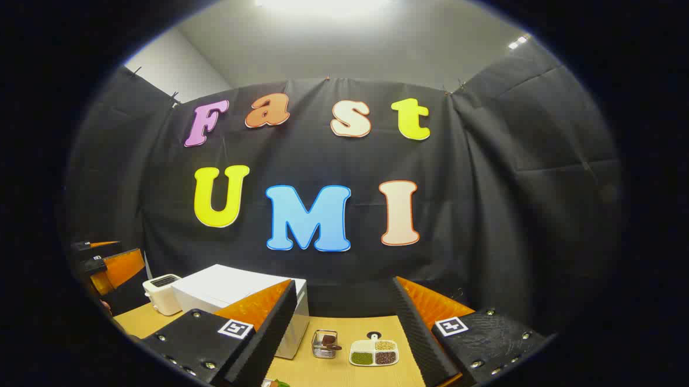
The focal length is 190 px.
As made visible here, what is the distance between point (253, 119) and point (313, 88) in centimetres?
33.7

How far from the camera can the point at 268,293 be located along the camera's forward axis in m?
0.11

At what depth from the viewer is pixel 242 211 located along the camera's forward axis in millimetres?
668

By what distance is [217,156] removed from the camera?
0.69m

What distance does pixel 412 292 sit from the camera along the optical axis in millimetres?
107

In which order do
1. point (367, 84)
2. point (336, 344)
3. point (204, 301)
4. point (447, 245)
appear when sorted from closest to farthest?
point (204, 301)
point (336, 344)
point (447, 245)
point (367, 84)

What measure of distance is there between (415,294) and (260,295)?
10.8 centimetres

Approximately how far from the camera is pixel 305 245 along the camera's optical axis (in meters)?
0.66

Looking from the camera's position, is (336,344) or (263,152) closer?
(336,344)

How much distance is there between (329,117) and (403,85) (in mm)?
493

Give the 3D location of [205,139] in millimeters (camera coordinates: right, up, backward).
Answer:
(-681, 318, -691)

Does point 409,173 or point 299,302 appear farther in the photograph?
point 409,173

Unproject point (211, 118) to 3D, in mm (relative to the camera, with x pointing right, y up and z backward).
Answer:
(-679, 456, -704)

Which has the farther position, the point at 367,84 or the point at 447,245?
the point at 367,84

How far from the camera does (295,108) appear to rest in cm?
75.0

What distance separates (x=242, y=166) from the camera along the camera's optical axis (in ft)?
2.27

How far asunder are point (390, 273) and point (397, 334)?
11.35 inches

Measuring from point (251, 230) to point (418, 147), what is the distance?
80.9cm

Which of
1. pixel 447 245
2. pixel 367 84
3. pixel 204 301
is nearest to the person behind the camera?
pixel 204 301

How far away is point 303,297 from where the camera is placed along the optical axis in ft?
1.70

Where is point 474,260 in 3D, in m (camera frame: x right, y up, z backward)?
(0.535, -0.301, -0.583)

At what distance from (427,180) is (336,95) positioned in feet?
1.99

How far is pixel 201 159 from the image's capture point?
0.68 metres
